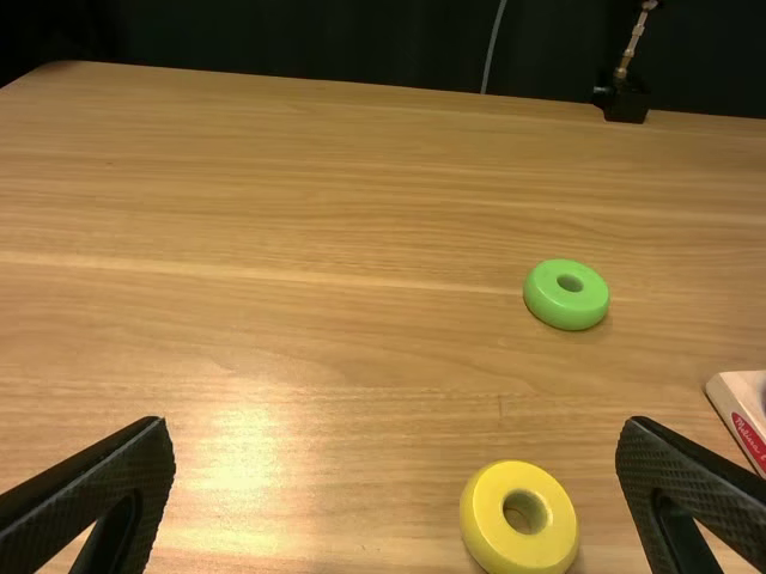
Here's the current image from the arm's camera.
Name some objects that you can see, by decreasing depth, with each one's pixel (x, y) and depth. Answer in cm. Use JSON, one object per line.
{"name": "green ring", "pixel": [564, 294], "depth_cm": 28.8}
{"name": "yellow ring", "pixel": [552, 547], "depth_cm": 17.8}

